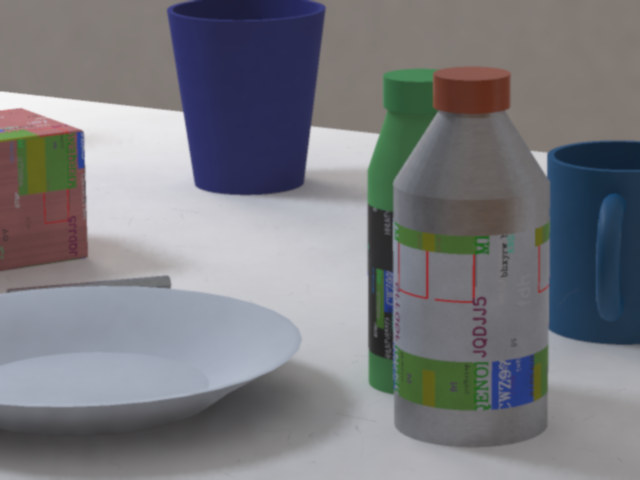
The 3D distance between point <474, 186> and the cup at <247, 90> comes to 0.4 m.
Measured from the camera, the cup at <247, 90> is 1.4 m away.
From the viewpoint of this photo, the bottle at <471, 272> is 1.0 m away.
The camera sees point <325, 250> at a depth of 1.3 m.
From the camera's viewpoint, the closer of point <282, 115> and point <474, 186> is point <474, 186>.
Depth-wise, of the mug at <595, 241> and point <268, 23>, the nearer is the mug at <595, 241>.
The camera sees point <181, 134> at a depth of 1.6 m.
